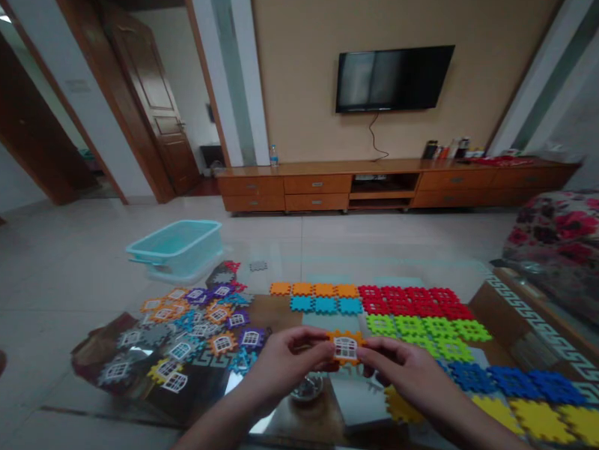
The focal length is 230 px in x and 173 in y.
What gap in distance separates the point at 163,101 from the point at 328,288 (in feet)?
10.116

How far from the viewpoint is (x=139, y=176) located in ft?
7.702

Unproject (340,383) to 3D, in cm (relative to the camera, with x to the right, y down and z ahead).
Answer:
(9.7, 49.0, 51.0)

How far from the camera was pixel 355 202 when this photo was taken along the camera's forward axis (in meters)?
1.997

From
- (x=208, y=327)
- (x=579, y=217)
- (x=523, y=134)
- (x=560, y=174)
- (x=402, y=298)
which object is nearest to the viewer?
(x=208, y=327)

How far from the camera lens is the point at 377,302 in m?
0.533

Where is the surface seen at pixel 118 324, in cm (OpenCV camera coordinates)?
(-57.9, 41.8, 67.7)

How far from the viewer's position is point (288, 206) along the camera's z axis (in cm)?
197.2

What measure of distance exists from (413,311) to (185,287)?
0.574 metres

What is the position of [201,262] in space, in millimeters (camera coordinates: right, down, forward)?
(-287, 146, 656)

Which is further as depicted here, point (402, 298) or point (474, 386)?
point (402, 298)

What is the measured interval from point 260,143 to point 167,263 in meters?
1.716

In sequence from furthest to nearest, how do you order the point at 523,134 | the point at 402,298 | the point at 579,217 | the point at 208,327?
the point at 523,134
the point at 579,217
the point at 402,298
the point at 208,327

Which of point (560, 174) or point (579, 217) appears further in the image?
point (560, 174)

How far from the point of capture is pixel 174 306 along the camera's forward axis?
533 millimetres

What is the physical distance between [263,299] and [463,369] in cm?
64.7

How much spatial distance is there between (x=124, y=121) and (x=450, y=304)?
2.676 m

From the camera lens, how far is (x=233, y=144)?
2.043 m

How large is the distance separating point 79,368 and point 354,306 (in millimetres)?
753

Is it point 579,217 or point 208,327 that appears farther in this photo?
point 579,217

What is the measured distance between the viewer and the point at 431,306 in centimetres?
52.0

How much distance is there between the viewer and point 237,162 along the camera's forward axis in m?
2.084

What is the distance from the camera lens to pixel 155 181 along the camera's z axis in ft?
7.901
